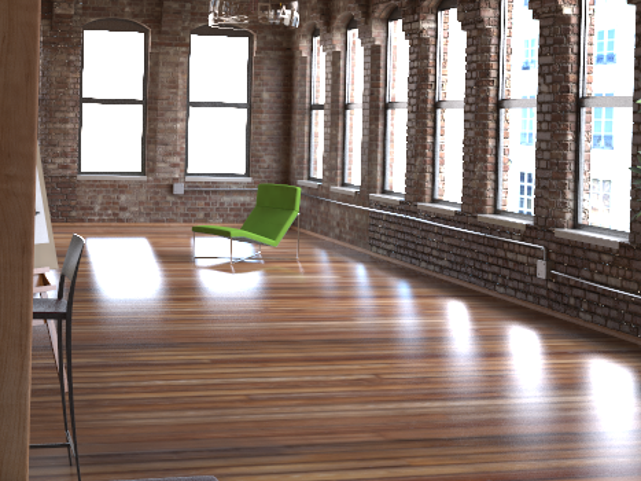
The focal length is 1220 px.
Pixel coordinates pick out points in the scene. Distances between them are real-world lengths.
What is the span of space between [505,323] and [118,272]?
4.04 metres

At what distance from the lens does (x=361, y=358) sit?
25.6ft

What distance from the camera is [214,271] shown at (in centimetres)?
1196

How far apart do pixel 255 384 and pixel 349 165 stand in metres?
8.46

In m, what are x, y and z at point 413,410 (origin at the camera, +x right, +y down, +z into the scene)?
(0.48, 0.87, 6.44)

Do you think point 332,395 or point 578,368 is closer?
point 332,395

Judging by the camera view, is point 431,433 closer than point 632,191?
Yes

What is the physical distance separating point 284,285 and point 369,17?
411 cm

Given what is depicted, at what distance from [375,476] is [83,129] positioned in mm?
12060

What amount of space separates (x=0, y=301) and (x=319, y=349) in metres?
5.20

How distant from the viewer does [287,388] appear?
6859 millimetres

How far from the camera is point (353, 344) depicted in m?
8.27

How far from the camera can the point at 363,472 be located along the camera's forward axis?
17.3ft

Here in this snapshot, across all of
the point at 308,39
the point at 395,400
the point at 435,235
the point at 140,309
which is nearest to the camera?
the point at 395,400

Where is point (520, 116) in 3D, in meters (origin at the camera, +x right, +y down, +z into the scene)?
(1.76, -1.10, 10.71)

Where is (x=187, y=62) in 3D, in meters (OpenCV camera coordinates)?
(-1.86, -2.48, 16.83)

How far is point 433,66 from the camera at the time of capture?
1247 centimetres

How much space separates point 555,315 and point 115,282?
3.88 m

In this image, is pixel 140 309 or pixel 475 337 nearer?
pixel 475 337

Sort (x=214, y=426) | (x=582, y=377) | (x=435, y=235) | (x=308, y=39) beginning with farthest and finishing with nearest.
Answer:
(x=308, y=39), (x=435, y=235), (x=582, y=377), (x=214, y=426)

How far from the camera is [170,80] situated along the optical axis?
16.6 m

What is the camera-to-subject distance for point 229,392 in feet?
22.0

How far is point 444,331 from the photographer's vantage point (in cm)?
889
